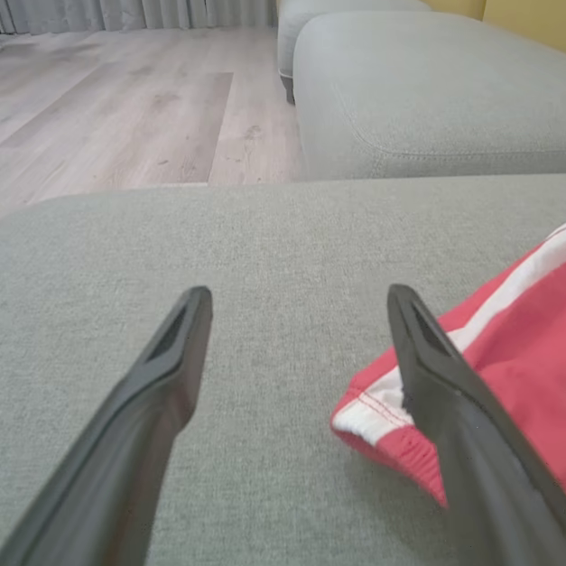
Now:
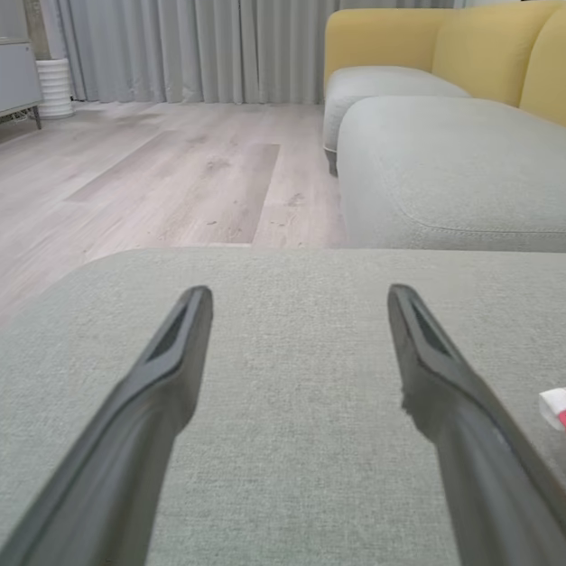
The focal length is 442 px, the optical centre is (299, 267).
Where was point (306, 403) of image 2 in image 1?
[248, 366]
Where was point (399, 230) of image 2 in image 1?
[358, 159]
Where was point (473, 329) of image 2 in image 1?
[437, 267]
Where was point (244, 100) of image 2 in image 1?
[191, 25]
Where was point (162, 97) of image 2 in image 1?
[100, 24]
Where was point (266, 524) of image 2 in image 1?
[201, 518]
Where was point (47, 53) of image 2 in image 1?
out of view
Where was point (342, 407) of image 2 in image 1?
[290, 368]
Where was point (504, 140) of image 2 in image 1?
[467, 55]
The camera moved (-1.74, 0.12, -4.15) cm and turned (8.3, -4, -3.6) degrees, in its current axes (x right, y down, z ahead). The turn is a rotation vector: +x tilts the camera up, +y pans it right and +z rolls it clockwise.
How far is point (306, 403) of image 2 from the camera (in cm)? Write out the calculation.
In image 1: (248, 366)
Lens distortion: small
Without the rotation = (248, 366) rotated by (-8.3, 4, 3.6) degrees = (269, 432)
Parallax in x = 269 - 306 = -37 px
Pixels from centre = 269 - 299 = -30 px
Depth = (focal length · move right - pixels from centre · move ahead) / parallax = (442 · (-1.74) - (-30) · (-4.15)) / (-37) = (-769.08 - 124.5) / (-37) = -893.58 / (-37) = 24.2 cm
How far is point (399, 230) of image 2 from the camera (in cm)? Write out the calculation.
In image 1: (358, 159)
Lens distortion: small
Without the rotation = (358, 159) rotated by (-8.3, 4, 3.6) degrees = (393, 229)
Parallax in x = 393 - 399 = -6 px, too small to triangulate
Depth by eye ≈ 62.5 cm
